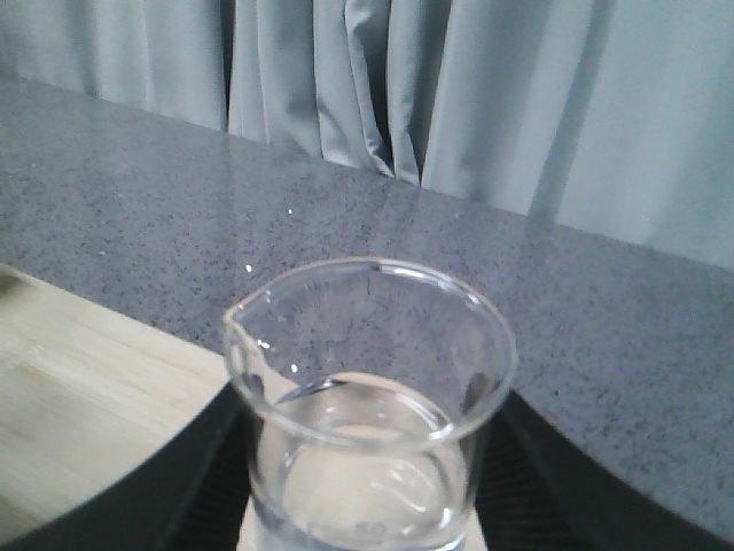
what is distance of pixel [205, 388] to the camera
9.4 in
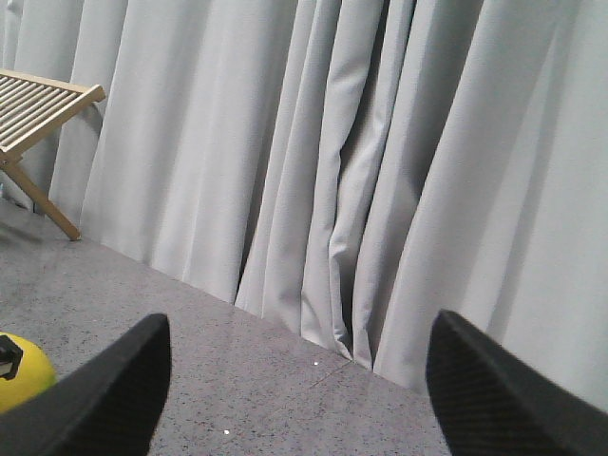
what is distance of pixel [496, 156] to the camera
20.9 in
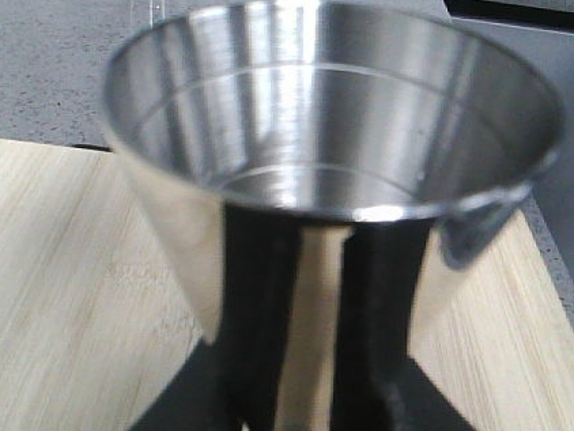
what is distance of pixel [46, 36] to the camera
16.0 in
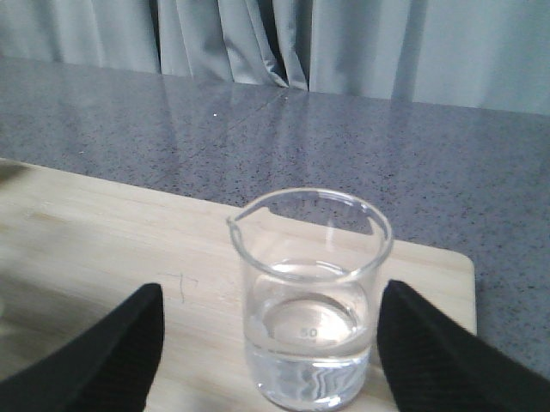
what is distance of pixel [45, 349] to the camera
6.3 in
